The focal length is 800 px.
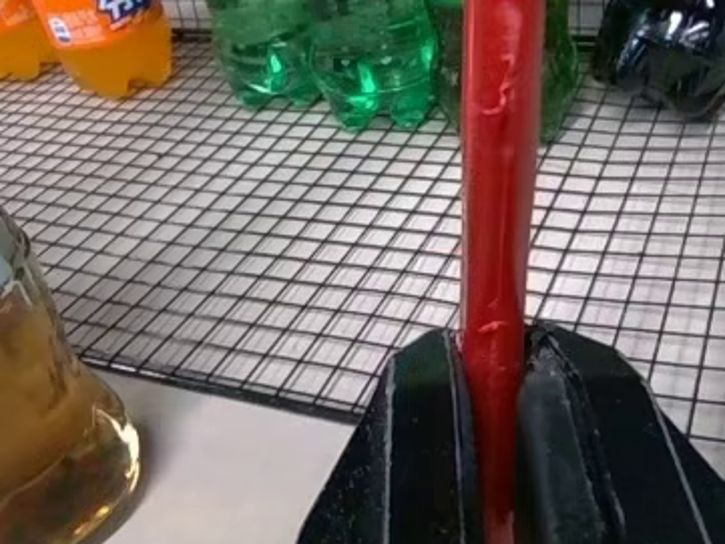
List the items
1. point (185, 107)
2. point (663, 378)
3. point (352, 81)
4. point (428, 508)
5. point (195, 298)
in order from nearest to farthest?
point (428, 508)
point (663, 378)
point (195, 298)
point (352, 81)
point (185, 107)

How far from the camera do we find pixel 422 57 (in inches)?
12.72

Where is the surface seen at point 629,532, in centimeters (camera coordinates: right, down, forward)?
(2.1, 2.0, 6.0)

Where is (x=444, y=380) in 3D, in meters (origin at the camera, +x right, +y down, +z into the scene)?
(0.008, 0.011, 0.079)

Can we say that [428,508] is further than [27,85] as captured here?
No

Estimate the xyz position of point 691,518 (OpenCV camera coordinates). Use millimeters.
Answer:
(26, 20, 62)

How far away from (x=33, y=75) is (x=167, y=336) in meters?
0.272

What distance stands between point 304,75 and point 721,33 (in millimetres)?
178

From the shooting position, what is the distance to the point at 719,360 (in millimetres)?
210

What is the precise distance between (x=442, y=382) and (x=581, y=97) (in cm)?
29.8

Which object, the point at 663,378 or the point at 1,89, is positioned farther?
the point at 1,89

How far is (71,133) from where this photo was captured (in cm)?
39.7

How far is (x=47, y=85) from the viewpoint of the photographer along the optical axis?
0.451m

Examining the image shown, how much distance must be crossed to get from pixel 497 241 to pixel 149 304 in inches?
8.38

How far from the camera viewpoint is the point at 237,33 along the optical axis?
0.351 meters

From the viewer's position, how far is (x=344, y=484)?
2.75 inches

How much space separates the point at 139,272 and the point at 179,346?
49 millimetres

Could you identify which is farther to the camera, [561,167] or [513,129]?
[561,167]

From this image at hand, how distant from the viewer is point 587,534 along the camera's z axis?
0.062 m

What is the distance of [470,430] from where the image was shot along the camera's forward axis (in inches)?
2.88

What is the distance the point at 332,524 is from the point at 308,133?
1.000ft

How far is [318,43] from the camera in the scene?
33.1 centimetres

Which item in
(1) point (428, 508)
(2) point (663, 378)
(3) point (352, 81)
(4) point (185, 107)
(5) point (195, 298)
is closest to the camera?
(1) point (428, 508)
